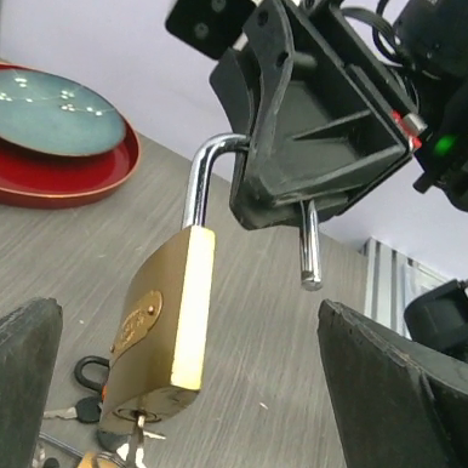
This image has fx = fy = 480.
* **gap fingertips the padlock near (157, 353):** 1.0 inches
